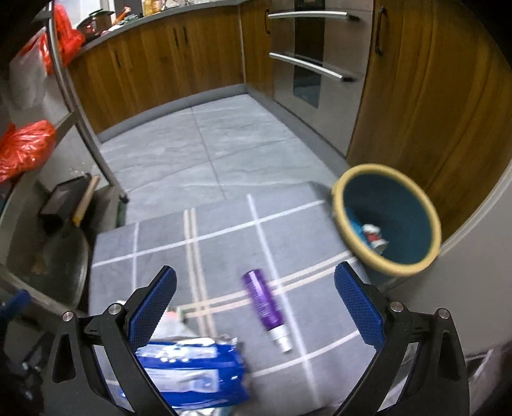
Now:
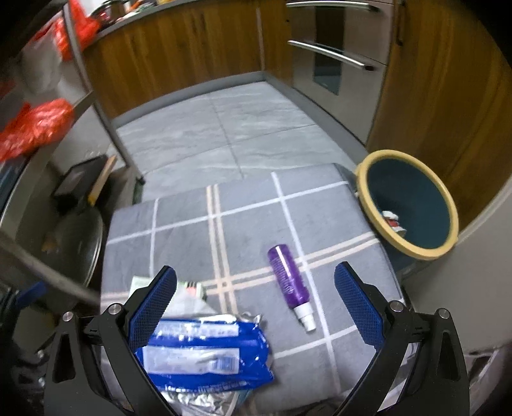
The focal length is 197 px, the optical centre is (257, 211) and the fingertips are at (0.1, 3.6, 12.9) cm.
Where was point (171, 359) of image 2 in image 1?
[155, 379]
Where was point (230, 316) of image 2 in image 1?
[208, 339]
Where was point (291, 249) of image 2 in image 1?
[266, 273]
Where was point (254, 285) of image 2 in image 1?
[231, 308]
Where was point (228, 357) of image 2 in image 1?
[208, 377]
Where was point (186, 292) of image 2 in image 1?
[167, 315]
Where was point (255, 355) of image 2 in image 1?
[234, 375]
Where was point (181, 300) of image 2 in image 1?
[163, 323]
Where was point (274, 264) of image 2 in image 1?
[249, 288]
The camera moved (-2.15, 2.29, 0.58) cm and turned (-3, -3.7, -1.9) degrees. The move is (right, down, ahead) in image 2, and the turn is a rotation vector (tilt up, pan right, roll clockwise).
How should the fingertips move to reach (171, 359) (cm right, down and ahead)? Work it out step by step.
Match in image 1: (155, 379)
Lens distortion: too large to triangulate
Depth by eye: about 15.8 cm
Right of the camera: about -9.6 cm
Down from the camera: about 16.6 cm
From the fingertips = (right, down, depth) - fingertips = (-9.6, 16.6, 15.8) - (0.1, 3.6, 12.9) = (-9.7, 13.0, 2.9) cm
Would closing now pinch that exact spot? no
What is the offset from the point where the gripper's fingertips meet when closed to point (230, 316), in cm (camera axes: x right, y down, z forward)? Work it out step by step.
Match in image 1: (208, 339)
Lens distortion: too large to triangulate
Depth by eye: about 21.4 cm
Right of the camera: about -3.2 cm
Down from the camera: about 12.8 cm
From the fingertips = (right, down, depth) - fingertips = (-3.2, 12.8, 21.4) - (0.1, 3.6, 12.9) = (-3.3, 9.2, 8.5) cm
Would closing now pinch that exact spot? no
